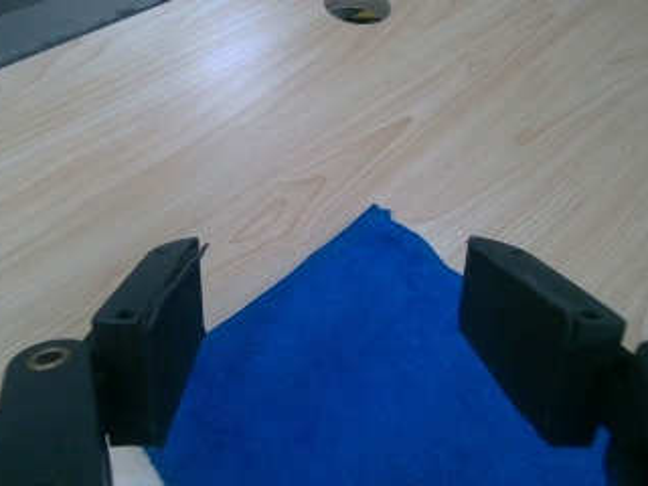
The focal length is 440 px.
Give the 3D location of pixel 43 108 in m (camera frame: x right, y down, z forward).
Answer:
(-0.161, -0.078, 0.238)

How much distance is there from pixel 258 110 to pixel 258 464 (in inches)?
7.36

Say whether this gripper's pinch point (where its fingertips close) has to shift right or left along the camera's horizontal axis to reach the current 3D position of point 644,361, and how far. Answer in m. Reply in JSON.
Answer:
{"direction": "right", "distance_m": 0.047}

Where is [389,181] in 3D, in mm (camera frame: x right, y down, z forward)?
(34, -33, 239)

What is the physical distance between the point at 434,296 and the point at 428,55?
0.590 feet

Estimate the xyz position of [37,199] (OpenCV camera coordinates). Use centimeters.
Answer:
(-14.3, -2.2, 20.6)

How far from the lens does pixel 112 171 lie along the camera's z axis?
0.723ft

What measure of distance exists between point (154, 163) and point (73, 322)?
0.093 meters

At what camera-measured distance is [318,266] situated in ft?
0.671

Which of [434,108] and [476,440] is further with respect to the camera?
[434,108]

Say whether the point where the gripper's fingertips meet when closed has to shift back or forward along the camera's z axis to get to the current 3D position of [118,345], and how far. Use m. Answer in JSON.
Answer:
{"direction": "back", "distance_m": 0.048}

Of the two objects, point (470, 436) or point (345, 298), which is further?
point (345, 298)

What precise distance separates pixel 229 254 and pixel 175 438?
82 millimetres

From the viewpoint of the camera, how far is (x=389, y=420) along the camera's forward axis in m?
0.173

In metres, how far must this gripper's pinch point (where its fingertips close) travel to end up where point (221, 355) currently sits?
0.085

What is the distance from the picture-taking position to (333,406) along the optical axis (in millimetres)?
173

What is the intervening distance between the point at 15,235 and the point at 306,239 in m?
0.138

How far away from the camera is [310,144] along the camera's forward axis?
246 millimetres

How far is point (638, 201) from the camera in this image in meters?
0.252

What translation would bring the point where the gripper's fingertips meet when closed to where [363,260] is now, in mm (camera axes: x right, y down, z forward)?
(18, 1, 95)

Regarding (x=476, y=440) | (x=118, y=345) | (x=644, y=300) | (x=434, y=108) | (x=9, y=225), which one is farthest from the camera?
(x=434, y=108)

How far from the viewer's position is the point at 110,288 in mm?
187

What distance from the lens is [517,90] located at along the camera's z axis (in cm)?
29.1

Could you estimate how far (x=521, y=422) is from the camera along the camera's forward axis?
179 mm

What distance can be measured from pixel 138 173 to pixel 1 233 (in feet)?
0.230

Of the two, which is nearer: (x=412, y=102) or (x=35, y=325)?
(x=35, y=325)

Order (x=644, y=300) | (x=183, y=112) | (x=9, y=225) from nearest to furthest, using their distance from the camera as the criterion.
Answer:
(x=9, y=225) < (x=644, y=300) < (x=183, y=112)
